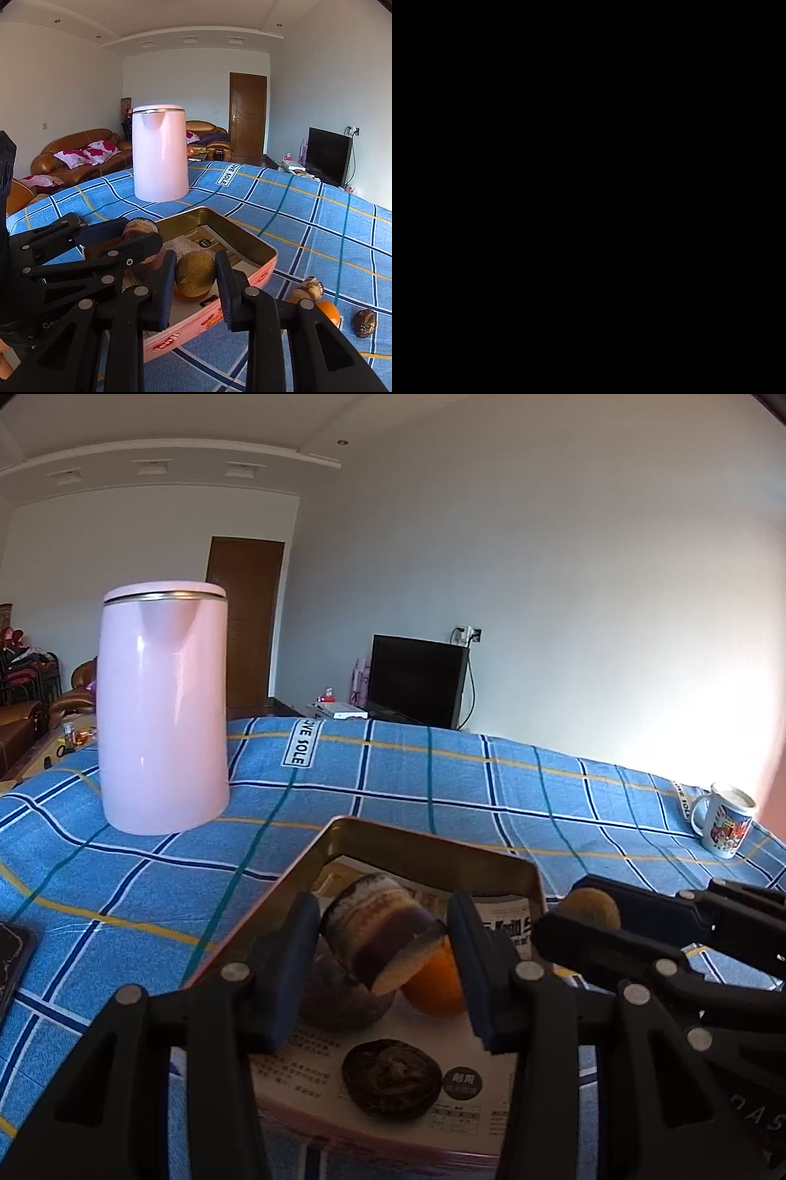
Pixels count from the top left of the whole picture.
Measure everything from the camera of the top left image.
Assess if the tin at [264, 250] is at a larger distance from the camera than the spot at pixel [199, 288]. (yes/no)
Yes
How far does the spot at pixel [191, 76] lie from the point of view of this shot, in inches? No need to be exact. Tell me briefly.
The z-distance from the camera to the spot at pixel [191, 76] is 144 in.
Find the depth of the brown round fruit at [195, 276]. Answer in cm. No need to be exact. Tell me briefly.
The range from the camera to the brown round fruit at [195, 276] is 10 cm.
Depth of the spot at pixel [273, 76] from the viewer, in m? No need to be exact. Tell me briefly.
The spot at pixel [273, 76] sits 3.25 m from the camera.
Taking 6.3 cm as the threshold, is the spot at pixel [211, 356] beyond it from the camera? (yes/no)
Yes
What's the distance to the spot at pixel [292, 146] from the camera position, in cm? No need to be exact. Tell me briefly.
The z-distance from the camera to the spot at pixel [292, 146] is 271 cm.
